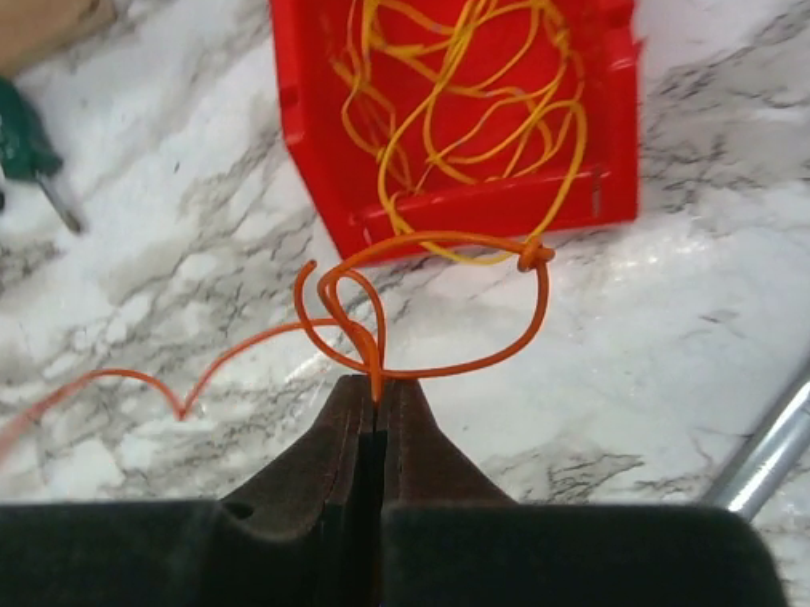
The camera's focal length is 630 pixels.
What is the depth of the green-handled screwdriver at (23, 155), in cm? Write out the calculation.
Real span ≈ 3.0 cm
Endpoints: (3, 171), (47, 136)
Apparent span = sqrt((47 - 3)^2 + (171 - 136)^2) = 56 px
Depth = focal length * real span / apparent span = 630 * 3.0 / 56 = 33.8 cm
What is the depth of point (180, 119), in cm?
32.5
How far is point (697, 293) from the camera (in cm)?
25.9
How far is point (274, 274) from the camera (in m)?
0.306
